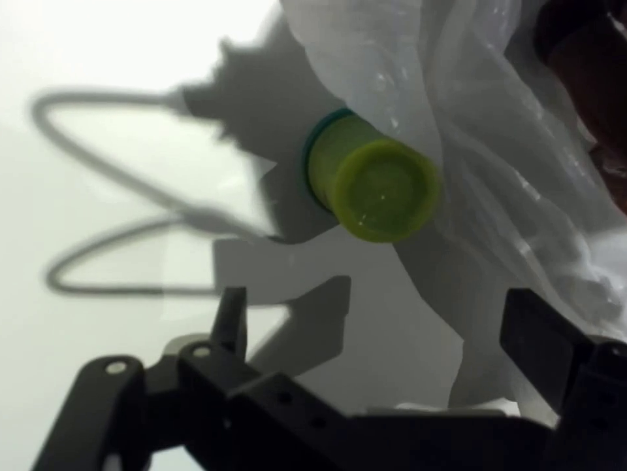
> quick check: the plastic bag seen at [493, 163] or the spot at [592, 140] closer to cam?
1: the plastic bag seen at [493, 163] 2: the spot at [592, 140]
1: the plastic bag seen at [493, 163]
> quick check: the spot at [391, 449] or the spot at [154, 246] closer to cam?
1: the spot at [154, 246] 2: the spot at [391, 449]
2: the spot at [391, 449]
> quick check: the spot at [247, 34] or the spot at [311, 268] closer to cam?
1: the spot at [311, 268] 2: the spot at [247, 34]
2: the spot at [247, 34]
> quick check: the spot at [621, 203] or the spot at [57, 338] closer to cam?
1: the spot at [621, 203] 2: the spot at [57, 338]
1: the spot at [621, 203]
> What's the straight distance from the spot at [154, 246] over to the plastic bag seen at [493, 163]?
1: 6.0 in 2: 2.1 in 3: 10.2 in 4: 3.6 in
1: 6.0 in
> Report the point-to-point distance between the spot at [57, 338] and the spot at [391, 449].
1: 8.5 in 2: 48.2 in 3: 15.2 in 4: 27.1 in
1: 8.5 in
